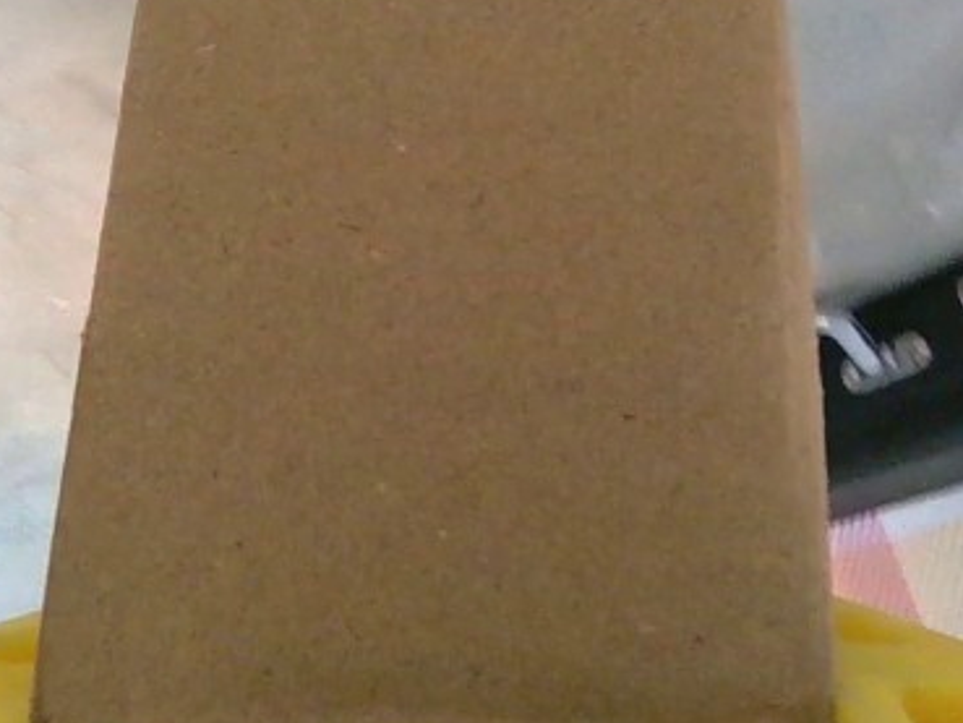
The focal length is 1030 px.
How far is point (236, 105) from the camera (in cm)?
8.0
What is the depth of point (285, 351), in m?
0.075
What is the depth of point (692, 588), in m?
0.070
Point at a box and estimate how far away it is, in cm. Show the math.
Pixel: (439, 567)
Edge pixels: (90, 322), (810, 322)
Size in the image = 810 - 90 = 720 px
Real size ~ 5.4 cm
Distance from the camera = focal length * real size / size in the image = 1030 * 5.4 / 720 = 7.7 cm
